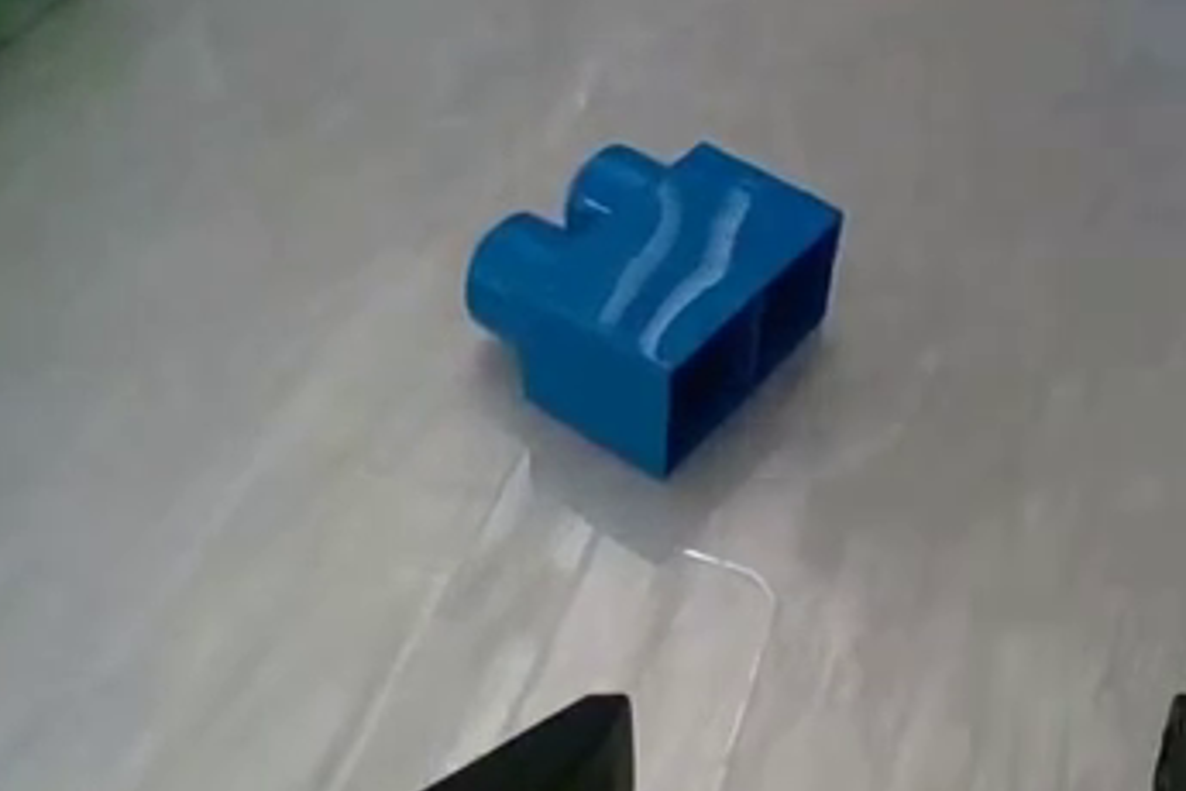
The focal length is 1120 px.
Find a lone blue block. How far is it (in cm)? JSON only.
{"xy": [658, 290], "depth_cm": 21.3}
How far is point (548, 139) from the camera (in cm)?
28.6
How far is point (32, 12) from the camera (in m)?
0.290
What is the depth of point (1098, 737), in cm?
20.1
